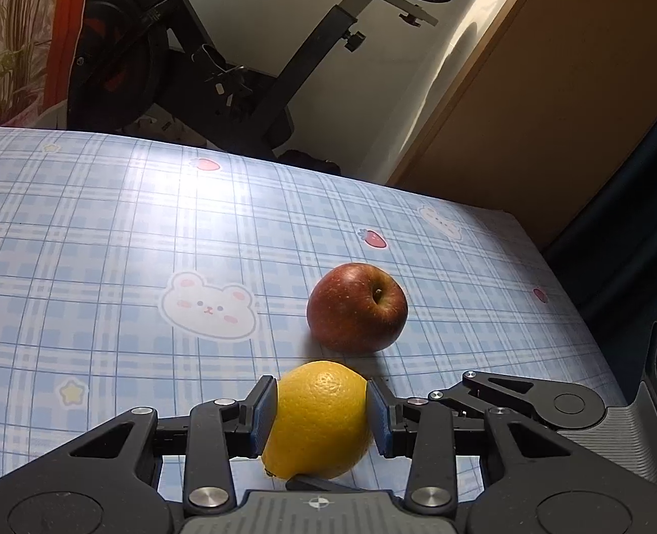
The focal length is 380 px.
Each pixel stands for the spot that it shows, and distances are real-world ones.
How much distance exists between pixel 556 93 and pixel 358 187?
365 mm

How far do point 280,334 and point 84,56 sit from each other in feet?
3.431

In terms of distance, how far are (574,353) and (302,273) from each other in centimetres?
37.9

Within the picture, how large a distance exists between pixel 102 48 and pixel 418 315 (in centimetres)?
104.0

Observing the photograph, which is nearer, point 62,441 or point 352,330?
point 62,441

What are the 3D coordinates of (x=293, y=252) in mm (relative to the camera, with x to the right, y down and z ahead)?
(-29, -12, 316)

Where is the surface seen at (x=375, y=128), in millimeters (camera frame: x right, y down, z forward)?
(158, -462, 1196)

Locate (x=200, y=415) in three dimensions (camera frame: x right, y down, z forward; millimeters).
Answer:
(-34, 39, 91)

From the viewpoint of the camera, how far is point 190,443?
0.076m

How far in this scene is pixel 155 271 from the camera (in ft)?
0.801

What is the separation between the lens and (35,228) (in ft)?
0.715

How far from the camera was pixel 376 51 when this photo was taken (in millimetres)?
1014

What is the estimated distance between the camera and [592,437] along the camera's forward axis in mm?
130

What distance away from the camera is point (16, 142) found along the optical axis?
0.261 meters

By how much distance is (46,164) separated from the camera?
0.261 meters

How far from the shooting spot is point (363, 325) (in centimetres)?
22.8

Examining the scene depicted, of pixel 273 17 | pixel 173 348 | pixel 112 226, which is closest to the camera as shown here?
pixel 173 348

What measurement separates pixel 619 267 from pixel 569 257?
4.34 inches

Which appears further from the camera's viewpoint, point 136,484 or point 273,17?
point 273,17

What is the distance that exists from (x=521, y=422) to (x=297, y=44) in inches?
47.59

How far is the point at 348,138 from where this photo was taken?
48.53 inches

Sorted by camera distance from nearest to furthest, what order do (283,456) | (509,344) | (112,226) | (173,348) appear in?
(283,456) → (173,348) → (112,226) → (509,344)
